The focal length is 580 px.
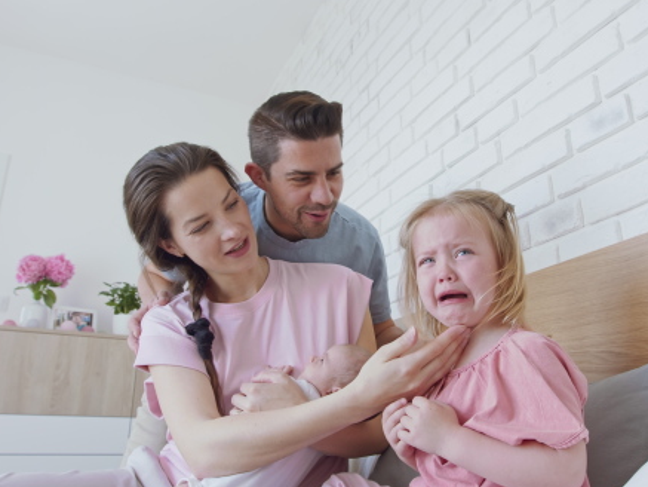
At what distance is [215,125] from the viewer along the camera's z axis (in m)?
4.48

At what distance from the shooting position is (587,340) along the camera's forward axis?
4.01 ft

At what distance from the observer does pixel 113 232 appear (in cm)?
397

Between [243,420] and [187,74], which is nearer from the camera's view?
[243,420]

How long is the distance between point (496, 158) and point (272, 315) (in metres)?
0.82

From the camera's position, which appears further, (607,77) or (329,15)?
(329,15)

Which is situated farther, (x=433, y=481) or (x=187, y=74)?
(x=187, y=74)

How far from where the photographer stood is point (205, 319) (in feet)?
3.98

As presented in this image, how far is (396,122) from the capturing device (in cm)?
237

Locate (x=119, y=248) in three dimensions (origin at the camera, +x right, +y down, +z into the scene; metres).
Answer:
(-1.36, 0.03, 3.96)

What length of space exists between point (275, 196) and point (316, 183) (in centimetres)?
13

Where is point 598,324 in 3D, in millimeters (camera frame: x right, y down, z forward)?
(590, 174, 1205)

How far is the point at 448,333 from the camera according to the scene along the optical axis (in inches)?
37.9

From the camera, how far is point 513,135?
1.59m

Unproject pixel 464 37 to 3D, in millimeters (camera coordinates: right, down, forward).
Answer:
(468, -682, 1891)

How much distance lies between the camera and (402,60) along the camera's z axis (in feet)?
7.79

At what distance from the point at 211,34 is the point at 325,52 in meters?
0.88

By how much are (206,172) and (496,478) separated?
2.86 feet

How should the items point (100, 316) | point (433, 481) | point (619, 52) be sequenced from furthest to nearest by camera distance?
point (100, 316) > point (619, 52) > point (433, 481)

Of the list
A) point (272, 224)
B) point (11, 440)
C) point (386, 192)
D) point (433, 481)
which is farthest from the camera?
point (11, 440)

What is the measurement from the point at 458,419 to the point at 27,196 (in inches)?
143

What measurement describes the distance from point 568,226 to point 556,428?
2.40 feet

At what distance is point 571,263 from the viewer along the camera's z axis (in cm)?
130
